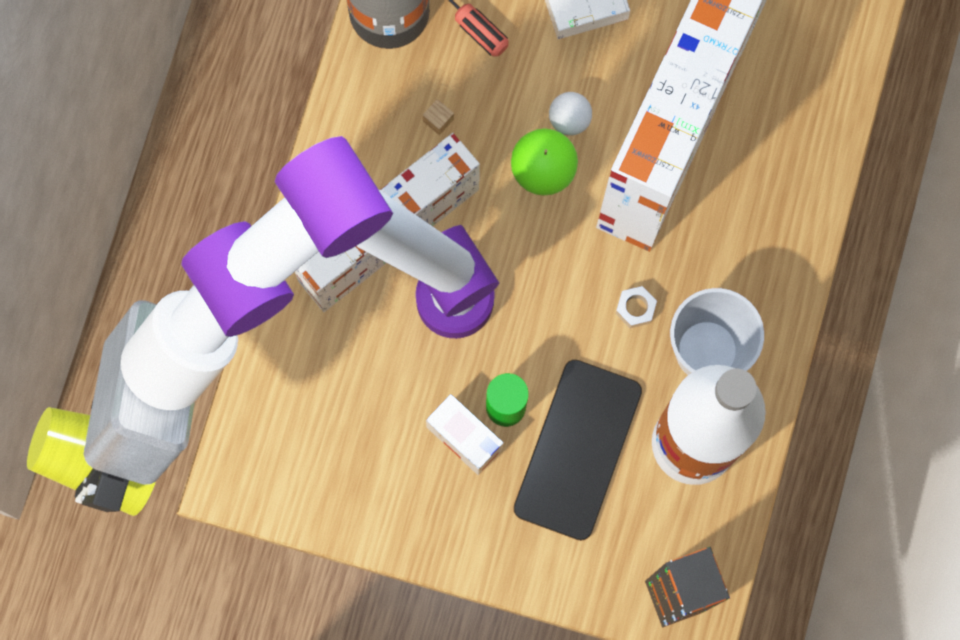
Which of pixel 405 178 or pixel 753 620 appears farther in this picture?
pixel 753 620

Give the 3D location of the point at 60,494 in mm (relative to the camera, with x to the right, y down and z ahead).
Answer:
(-547, 227, 2745)

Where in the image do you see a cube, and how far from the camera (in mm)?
(438, 117), 1930 mm

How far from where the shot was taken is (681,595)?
166.8 centimetres

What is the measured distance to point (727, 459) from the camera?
5.661ft

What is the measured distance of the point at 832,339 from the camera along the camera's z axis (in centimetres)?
279.3

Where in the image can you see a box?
(464, 434)

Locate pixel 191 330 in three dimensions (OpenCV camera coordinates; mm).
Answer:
(-199, 7, 1451)

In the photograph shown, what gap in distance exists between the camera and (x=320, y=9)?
9.439ft

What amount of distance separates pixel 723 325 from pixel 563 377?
0.15 metres

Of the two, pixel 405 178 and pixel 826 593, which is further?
pixel 826 593

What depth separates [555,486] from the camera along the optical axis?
6.159 ft

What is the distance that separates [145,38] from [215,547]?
0.66m

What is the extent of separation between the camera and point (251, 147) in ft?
9.31

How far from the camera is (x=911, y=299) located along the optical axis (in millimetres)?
2630

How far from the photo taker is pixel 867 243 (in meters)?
2.82

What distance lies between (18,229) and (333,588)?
2.191 feet

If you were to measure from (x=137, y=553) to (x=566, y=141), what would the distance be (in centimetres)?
108.5

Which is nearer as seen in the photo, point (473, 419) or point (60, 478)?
point (60, 478)
